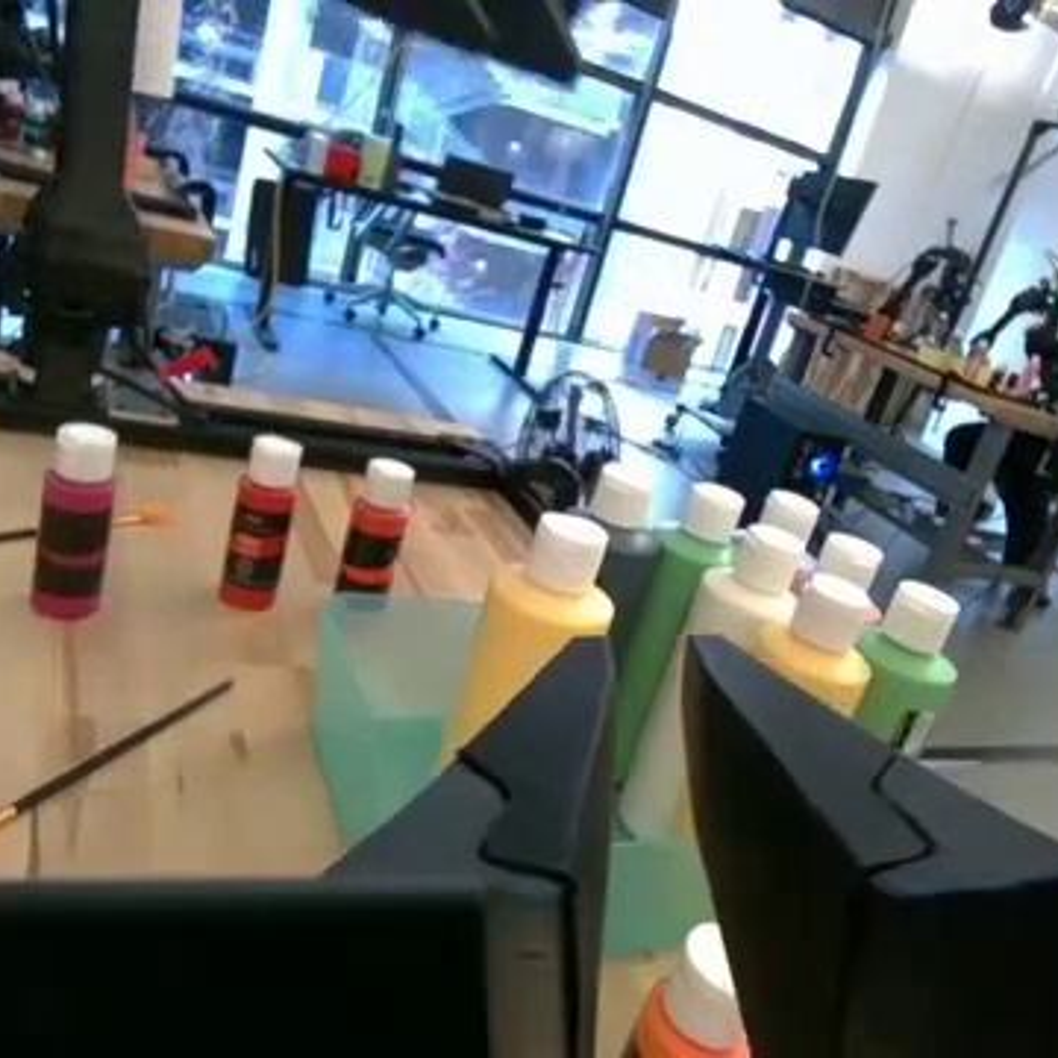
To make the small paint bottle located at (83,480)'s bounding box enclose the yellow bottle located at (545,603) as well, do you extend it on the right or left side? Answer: right
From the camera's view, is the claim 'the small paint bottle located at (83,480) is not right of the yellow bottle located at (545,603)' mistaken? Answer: no
